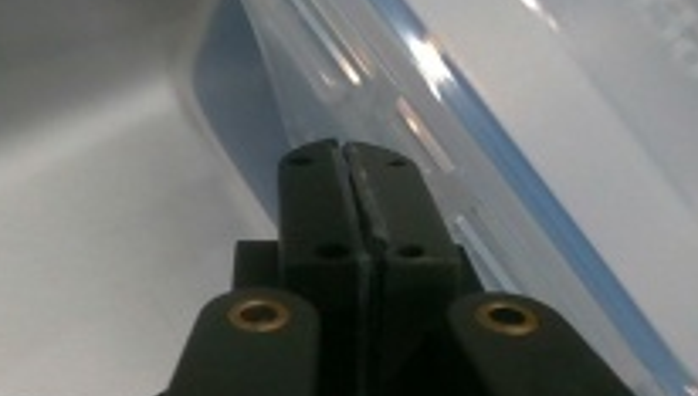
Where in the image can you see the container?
[591,72]

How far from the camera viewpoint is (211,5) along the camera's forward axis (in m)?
0.178

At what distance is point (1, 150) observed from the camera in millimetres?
139

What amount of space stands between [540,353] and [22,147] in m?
0.111

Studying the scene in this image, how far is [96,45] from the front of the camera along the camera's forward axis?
159mm

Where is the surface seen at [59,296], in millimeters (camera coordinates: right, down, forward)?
(-54, 18, 131)

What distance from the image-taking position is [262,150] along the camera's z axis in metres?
0.166

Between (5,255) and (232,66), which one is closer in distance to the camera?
(5,255)

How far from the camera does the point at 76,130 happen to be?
14.8 cm

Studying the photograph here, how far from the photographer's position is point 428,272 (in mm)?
83

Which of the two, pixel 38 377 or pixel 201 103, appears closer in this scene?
pixel 38 377

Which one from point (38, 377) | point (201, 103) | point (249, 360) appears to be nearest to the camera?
point (249, 360)

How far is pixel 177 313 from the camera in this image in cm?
14.0

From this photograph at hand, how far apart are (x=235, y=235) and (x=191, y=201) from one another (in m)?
0.012

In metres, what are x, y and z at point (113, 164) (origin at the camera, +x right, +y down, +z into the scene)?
(-0.049, -0.007, 0.148)

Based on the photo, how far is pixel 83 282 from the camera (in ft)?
0.442
